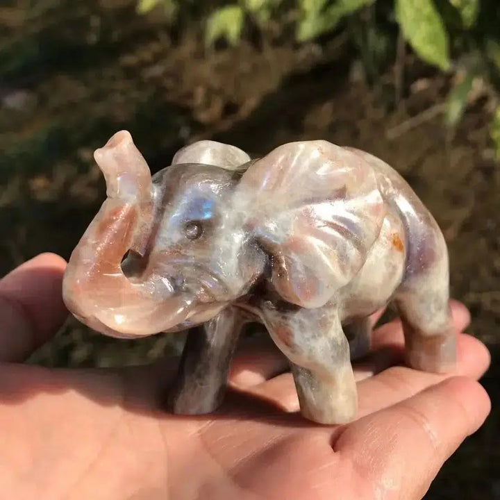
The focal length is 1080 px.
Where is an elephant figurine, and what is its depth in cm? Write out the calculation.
Position in the image: (263, 264)
Opposite edges: (80, 242), (446, 286)
Apparent span = √((446 − 80)² + (286 − 242)²) = 369 px
Real span ≈ 8.3 cm
Depth = focal length × real span ÷ apparent span = 1080 × 8.3 ÷ 369 = 24.3 cm
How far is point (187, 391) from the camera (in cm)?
27.5
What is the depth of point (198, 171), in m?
0.241
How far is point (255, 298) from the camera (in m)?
0.251
